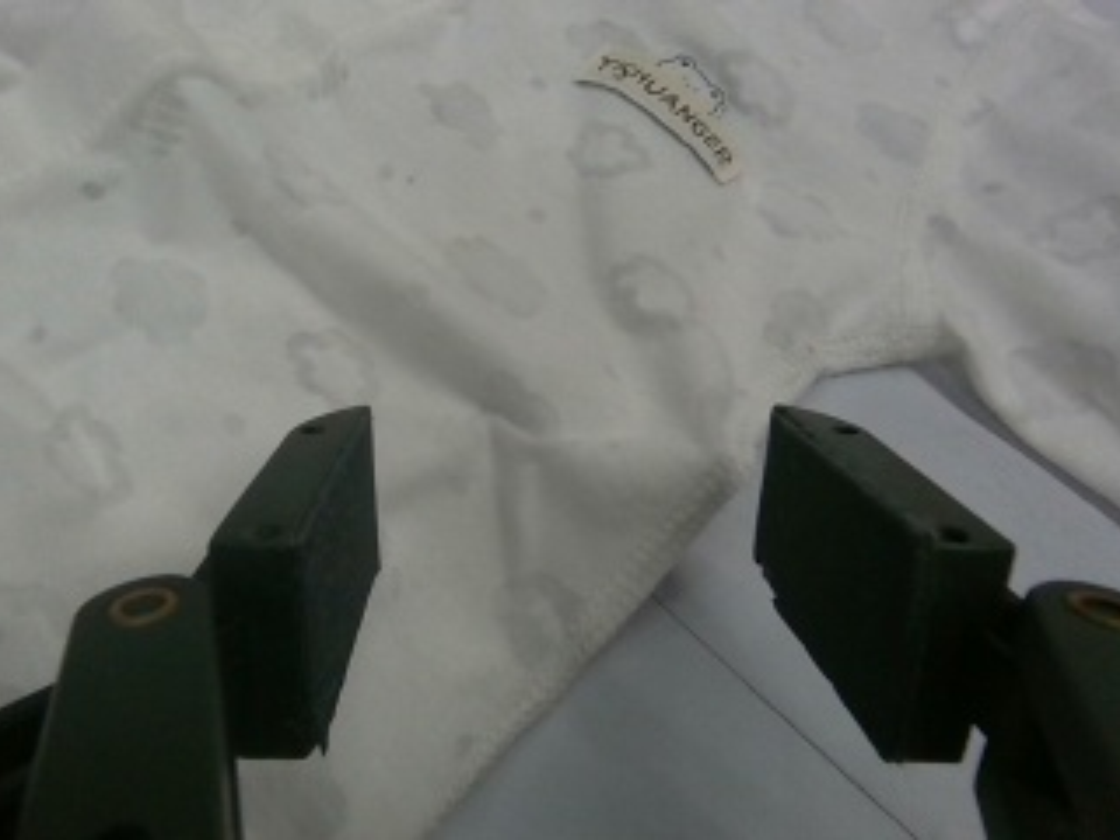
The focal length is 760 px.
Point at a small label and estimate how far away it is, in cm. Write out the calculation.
Location: (659, 89)
Opposite edges: (611, 52), (733, 140)
Span in the image = sqrt((733 - 611)^2 + (140 - 52)^2) = 150 px
True span ≈ 3.3 cm
Distance = focal length * true span / span in the image = 760 * 3.3 / 150 = 16.7 cm
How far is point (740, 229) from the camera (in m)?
0.15
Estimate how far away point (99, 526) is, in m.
0.11
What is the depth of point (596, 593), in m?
0.12
